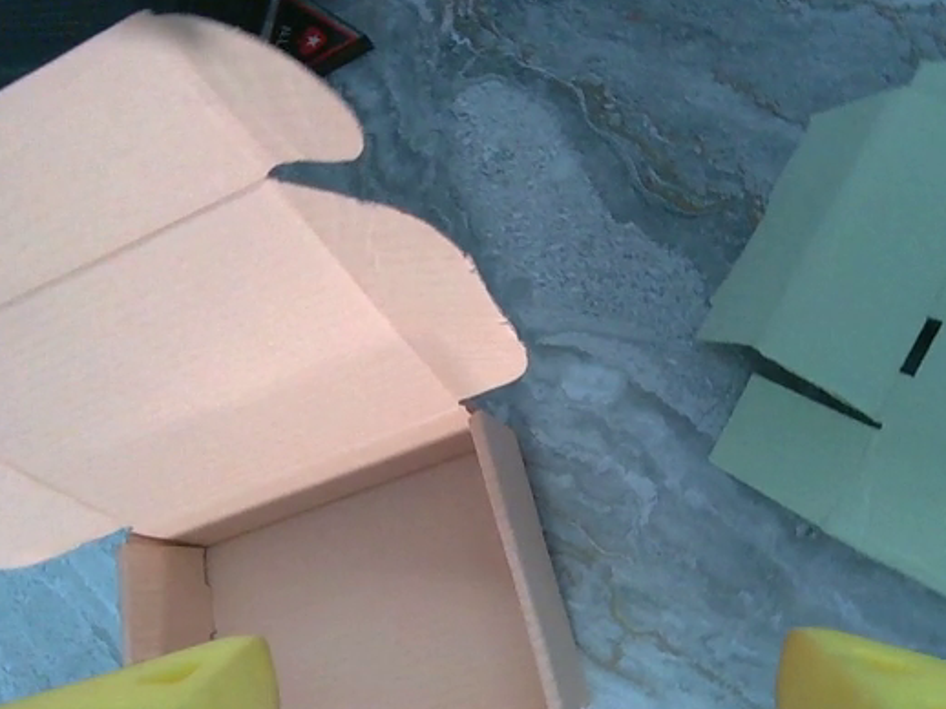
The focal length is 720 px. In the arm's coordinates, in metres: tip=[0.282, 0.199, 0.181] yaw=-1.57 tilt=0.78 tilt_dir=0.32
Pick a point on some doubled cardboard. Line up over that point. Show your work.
Doubled cardboard: pixel (915, 276)
Going straight down, the gripper lands at: (669, 628)
Offset right in the image ≈ 0.088 m
Offset up in the image ≈ 0.105 m
Image right, in the arm's axes = (cos(yaw), sin(yaw)) = (cos(-1.57), sin(-1.57)) = (0.001, -1.000)
Image up, in the arm's axes = (-sin(yaw), cos(yaw)) = (1.000, 0.001)
Move = offset right * image right + offset up * image up = 0.088 * (0.001, -1.000) + 0.105 * (1.000, 0.001) = (0.105, -0.088) m
Target = tip + move = (0.282, 0.199) + (0.105, -0.088) = (0.387, 0.111) m
Distance to move = sqrt(0.105^2 + (-0.088)^2) = 0.137 m
Lined up before moving (within 0.02 m)? 0.137 >= 0.02, so no
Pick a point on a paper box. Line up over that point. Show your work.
Paper box: pixel (198, 351)
Going straight down, the gripper lands at: (669, 628)
Offset right in the image ≈ -0.115 m
Offset up in the image ≈ 0.079 m
Image right, in the arm's axes = (cos(yaw), sin(yaw)) = (cos(-1.57), sin(-1.57)) = (0.001, -1.000)
Image up, in the arm's axes = (-sin(yaw), cos(yaw)) = (1.000, 0.001)
Move = offset right * image right + offset up * image up = -0.115 * (0.001, -1.000) + 0.079 * (1.000, 0.001) = (0.079, 0.115) m
Target = tip + move = (0.282, 0.199) + (0.079, 0.115) = (0.361, 0.314) m
Distance to move = sqrt(0.079^2 + 0.115^2) = 0.140 m
Lined up before moving (within 0.02 m)? 0.140 >= 0.02, so no
